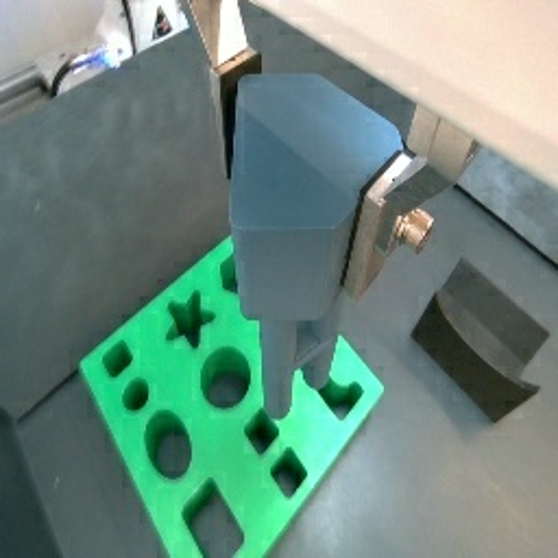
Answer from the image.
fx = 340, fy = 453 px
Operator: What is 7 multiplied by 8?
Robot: 7 multiplied by 8 is 56.
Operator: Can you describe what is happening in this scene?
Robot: A gripper with metal fingers is holding a blue-grey object above a board full of holes in various shapes. A dark piece with a curved side rests on the grey surface to the right. Part of some equipment with a bluish light can be seen in the top left corner.
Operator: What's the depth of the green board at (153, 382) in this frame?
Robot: around 35.0 centimeters
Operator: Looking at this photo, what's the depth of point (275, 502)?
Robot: around 30.5 centimeters
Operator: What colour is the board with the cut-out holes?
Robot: The board with the cut-out holes is bright green.
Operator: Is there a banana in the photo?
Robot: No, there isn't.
